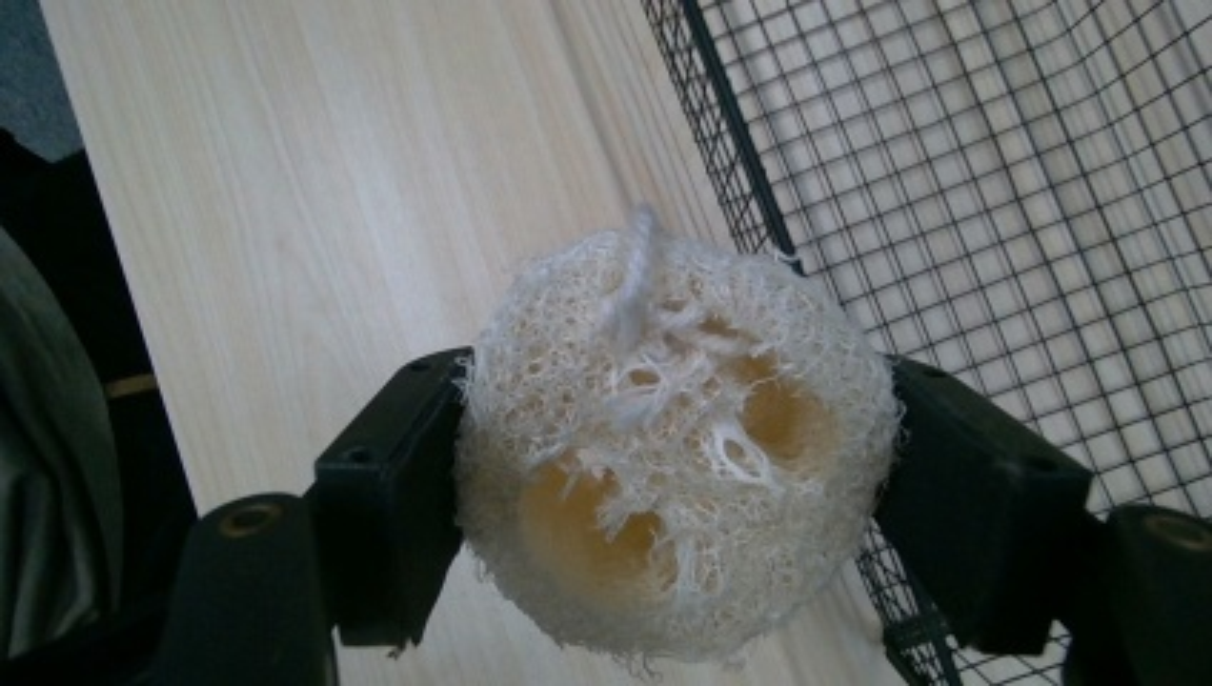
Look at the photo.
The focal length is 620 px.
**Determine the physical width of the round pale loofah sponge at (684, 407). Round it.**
2 inches wide.

